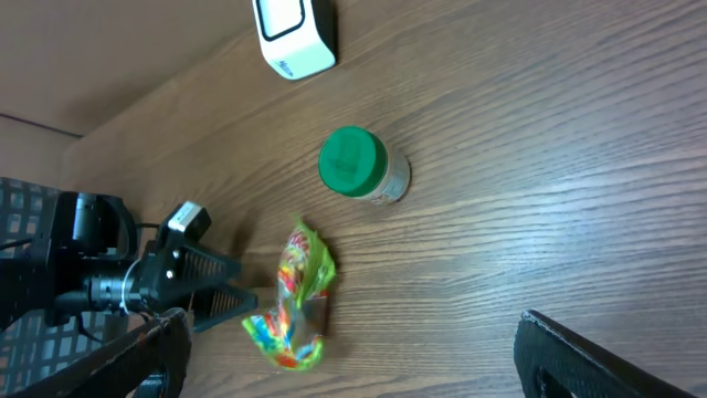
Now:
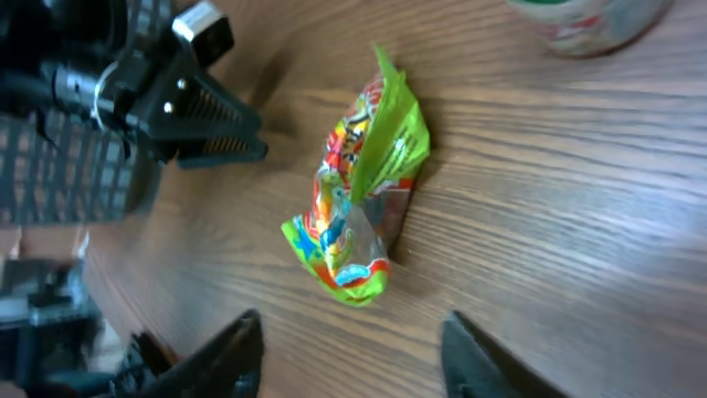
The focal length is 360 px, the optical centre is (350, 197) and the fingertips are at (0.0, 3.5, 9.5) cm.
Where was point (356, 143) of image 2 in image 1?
[299, 276]
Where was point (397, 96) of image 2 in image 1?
[316, 246]
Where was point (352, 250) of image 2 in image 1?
[301, 337]
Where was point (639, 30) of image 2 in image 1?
[404, 190]
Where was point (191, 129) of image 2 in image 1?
[189, 285]
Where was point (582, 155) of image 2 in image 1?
[404, 250]
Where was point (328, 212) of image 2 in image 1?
[288, 318]
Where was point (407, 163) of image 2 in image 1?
[324, 282]
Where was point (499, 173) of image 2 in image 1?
[372, 270]
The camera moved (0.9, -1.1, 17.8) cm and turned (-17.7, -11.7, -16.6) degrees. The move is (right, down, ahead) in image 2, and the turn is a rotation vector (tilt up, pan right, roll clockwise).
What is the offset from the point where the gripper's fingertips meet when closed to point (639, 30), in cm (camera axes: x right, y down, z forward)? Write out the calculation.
Same point in image 1: (404, 190)
Lens distortion: small
Without the rotation = (404, 190) rotated by (17.7, 11.7, 16.6) degrees = (504, 101)
Shift in x = 504 - 639 = -135 px
Pixels from centre = 504 - 350 = 154 px
Depth = (focal length × move right - pixels from centre × move ahead) / shift = (360 × 0.9 - 154 × 17.8) / (-135) = (324 - 2741.2) / (-135) = -2417.2 / (-135) = 17.9 cm
Right of the camera ≈ 14.6 cm
Down from the camera ≈ -8.4 cm
From the fingertips = (right, down, depth) - fingertips = (14.6, -8.4, 17.9) - (0.0, 3.5, 9.5) = (14.6, -11.9, 8.4) cm
Would the fingertips close on that exact spot? no
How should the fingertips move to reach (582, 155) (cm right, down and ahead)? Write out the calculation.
Same point in image 1: (404, 250)
Lens distortion: small
Without the rotation = (404, 250) rotated by (17.7, 11.7, 16.6) degrees = (480, 164)
Shift in x = 480 - 582 = -102 px
Pixels from centre = 480 - 350 = 130 px
Depth = (focal length × move right - pixels from centre × move ahead) / shift = (360 × 0.9 - 130 × 17.8) / (-102) = (324 - 2314) / (-102) = -1990 / (-102) = 19.5 cm
Right of the camera ≈ 12.8 cm
Down from the camera ≈ -2.3 cm
From the fingertips = (right, down, depth) - fingertips = (12.8, -2.3, 19.5) - (0.0, 3.5, 9.5) = (12.8, -5.8, 10.0) cm
Would the fingertips close on that exact spot? no
